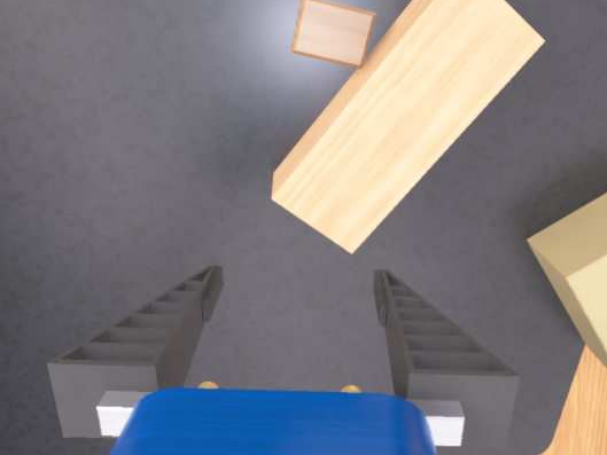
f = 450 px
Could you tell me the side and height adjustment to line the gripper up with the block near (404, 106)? 4.1 centimeters right and 6.2 centimeters up
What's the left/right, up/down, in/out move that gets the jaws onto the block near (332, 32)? 1.2 centimeters right, 9.0 centimeters up and 3.9 centimeters forward
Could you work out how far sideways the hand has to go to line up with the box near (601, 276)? 13.7 centimeters right
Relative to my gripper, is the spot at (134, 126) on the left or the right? left
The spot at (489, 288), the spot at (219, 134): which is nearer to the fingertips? the spot at (219, 134)
